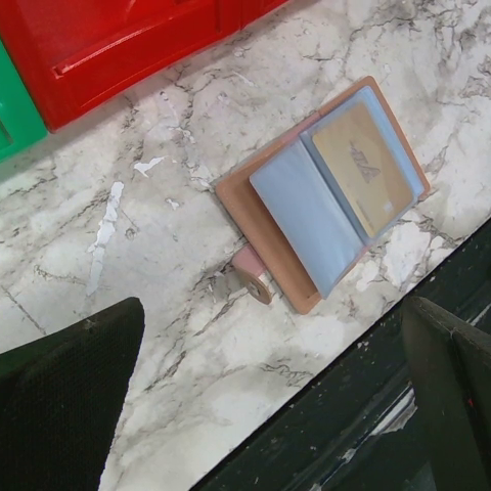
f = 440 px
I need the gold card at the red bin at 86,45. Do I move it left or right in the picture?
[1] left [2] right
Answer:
1
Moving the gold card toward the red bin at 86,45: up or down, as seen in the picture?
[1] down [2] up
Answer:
2
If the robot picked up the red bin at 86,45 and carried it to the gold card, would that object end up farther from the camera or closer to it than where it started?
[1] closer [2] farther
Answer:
2
